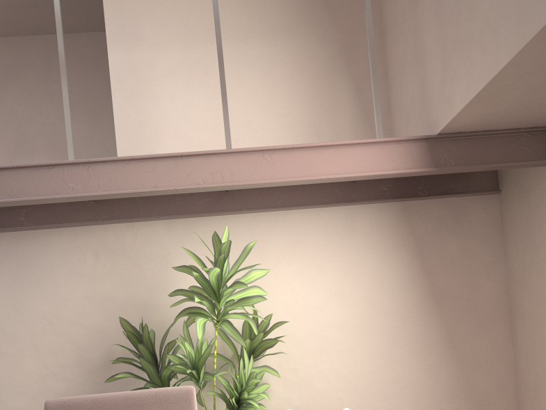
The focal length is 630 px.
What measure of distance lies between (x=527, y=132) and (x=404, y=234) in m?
1.00

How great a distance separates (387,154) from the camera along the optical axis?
3.78m

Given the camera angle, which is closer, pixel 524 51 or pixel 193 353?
pixel 524 51

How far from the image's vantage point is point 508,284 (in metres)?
4.39

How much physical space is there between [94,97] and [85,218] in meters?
2.41

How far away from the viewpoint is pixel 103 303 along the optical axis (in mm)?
4137

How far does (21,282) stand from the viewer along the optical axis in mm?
4125

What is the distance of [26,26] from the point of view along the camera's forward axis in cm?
628

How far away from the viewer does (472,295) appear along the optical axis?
172 inches

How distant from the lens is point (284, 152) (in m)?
3.73

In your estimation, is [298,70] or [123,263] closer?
[123,263]

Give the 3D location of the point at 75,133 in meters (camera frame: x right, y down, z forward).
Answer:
(-1.87, -0.65, 6.26)

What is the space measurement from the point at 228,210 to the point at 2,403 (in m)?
1.96

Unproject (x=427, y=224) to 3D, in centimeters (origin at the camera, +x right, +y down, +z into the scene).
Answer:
(107, 14, 445)

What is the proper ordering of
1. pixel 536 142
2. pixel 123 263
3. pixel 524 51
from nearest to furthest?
pixel 524 51, pixel 536 142, pixel 123 263

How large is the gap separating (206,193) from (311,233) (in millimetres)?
762

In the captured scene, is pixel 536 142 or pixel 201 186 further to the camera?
pixel 536 142

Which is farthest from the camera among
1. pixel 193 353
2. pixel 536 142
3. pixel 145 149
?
pixel 145 149

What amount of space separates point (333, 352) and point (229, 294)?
0.96 metres

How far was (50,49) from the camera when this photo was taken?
21.1 feet

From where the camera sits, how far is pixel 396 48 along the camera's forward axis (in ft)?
14.8

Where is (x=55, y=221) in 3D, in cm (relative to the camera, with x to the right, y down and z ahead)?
(-143, 11, 422)

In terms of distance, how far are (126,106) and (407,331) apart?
8.08ft
